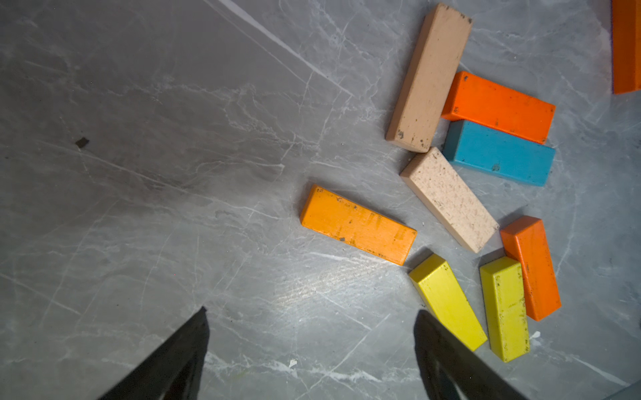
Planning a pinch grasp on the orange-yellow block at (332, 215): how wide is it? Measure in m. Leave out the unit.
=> 0.027
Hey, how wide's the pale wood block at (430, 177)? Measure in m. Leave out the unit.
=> 0.031
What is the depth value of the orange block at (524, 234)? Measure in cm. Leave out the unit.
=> 18.6
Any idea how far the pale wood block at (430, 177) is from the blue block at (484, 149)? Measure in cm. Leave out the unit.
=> 4.7
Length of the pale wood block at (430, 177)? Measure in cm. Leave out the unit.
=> 9.0
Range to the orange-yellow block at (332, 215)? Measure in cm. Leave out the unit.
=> 15.7
